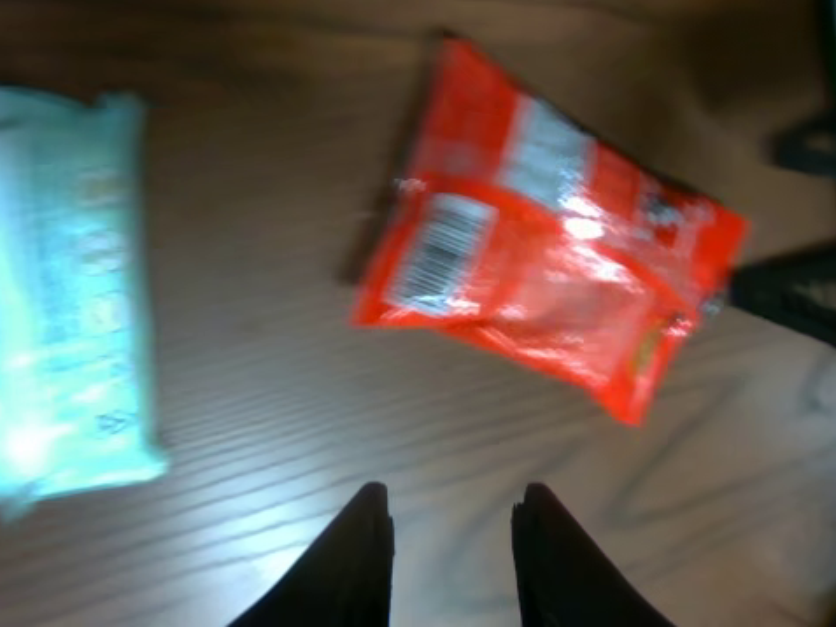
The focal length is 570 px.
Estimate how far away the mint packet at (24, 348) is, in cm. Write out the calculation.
Actual size ≈ 13.2 cm
Endpoints: (24, 90), (24, 508)
Size in pixels = 508 − 90 = 418 px
Distance = focal length × actual size / size in pixels = 570 × 13.2 / 418 = 18.0 cm
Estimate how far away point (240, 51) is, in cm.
19.8
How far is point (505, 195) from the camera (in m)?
0.213
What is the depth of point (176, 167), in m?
0.195
